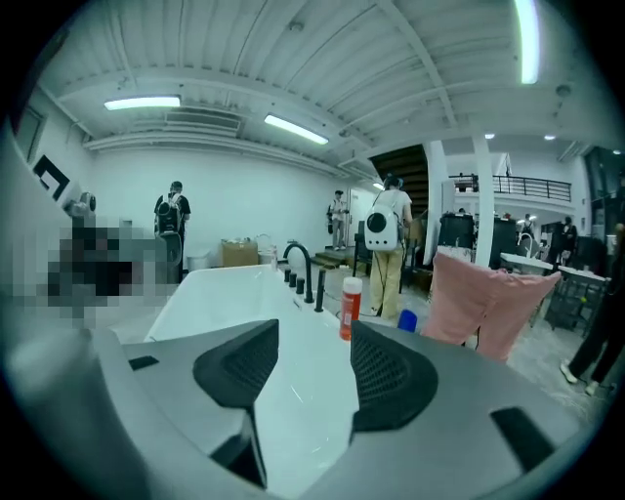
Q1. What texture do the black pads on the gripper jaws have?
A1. The black pads have a ridged, mesh-like texture on their inner faces.

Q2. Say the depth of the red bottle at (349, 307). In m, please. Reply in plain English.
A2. I'd say 0.44 m.

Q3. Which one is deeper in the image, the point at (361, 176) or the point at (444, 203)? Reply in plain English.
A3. The point at (361, 176), I'd say.

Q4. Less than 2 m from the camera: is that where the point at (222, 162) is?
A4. no

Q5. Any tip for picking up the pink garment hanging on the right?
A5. Pinch a fold of fabric and lift gently.

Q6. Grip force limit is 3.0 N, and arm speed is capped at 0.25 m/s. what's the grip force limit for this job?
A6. The grip force limit is 3.0 N.

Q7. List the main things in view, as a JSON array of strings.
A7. ["white bathtub", "black faucet", "red bottle with white cap", "pink trousers", "cardboard box", "people wearing backpacks", "ceiling lights", "staircase", "gripper jaws"]

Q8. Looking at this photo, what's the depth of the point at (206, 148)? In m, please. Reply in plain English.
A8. It's about 2.21 m away.

